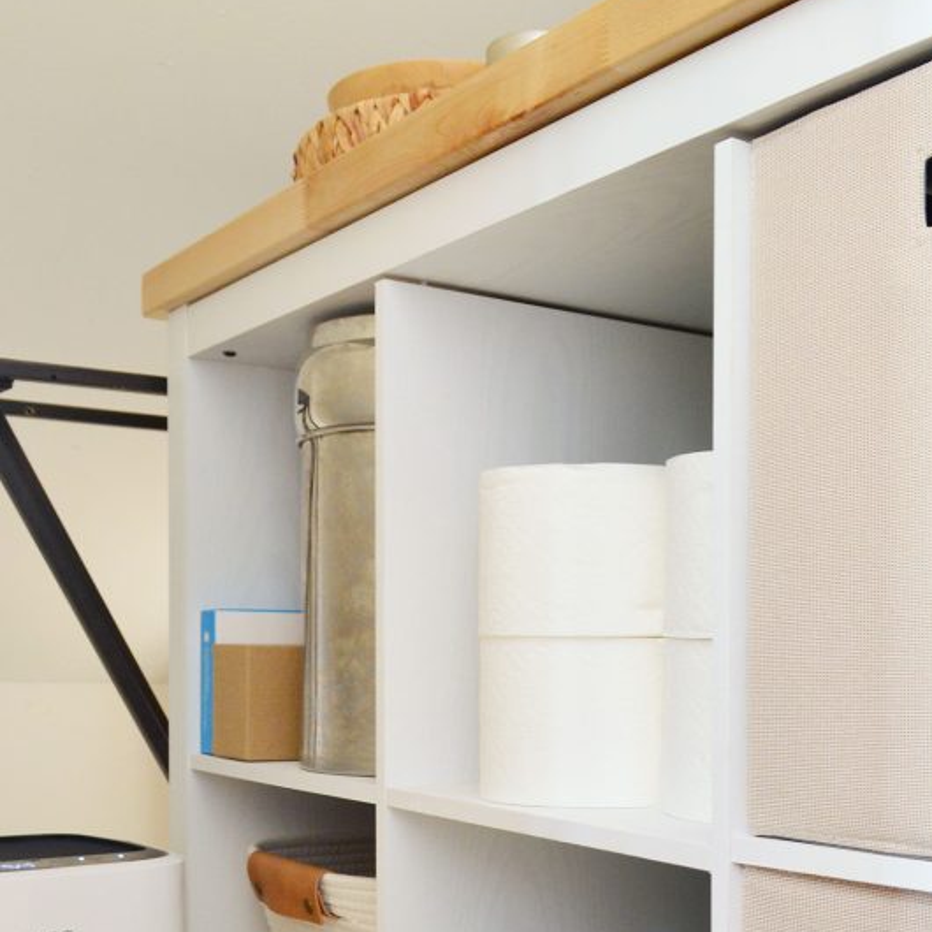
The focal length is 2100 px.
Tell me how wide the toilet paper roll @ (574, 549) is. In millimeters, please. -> approx. 103 millimeters
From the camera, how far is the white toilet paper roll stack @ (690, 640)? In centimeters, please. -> approx. 111.3 centimeters
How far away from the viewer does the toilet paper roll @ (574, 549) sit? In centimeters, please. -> approx. 118.3 centimeters
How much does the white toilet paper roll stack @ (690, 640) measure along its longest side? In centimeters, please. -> approx. 19.5 centimeters
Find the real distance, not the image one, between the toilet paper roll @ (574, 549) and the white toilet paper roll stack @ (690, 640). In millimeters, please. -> approx. 109 millimeters
